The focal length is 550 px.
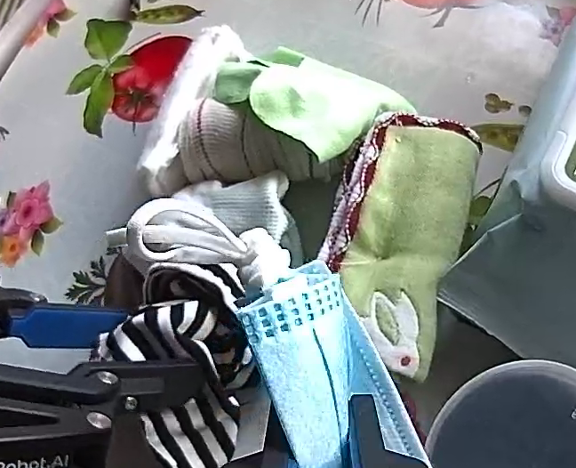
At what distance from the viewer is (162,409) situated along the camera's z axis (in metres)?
0.205

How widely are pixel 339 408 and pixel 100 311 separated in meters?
0.150

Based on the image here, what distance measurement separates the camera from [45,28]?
0.371 meters

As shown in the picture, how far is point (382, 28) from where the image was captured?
29.9 cm

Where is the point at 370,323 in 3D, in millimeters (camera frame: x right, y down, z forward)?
(31, 33, 200)

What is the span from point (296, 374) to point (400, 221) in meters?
0.129

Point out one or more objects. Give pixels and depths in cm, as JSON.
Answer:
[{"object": "blue mask", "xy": [316, 377], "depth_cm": 10.0}]

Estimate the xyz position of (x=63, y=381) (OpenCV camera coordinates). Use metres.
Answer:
(-0.068, 0.043, 0.151)

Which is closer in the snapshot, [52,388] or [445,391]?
[52,388]

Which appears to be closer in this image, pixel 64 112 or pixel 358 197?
pixel 358 197

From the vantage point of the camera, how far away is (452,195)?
21.6 cm

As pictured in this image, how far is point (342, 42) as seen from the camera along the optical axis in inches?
11.84

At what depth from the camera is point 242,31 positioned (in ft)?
1.065

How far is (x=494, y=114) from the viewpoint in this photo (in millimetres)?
261

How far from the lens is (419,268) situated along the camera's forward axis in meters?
0.205

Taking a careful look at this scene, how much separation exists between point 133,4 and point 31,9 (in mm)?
143

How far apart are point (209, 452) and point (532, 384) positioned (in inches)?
5.18

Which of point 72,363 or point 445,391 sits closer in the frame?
point 445,391
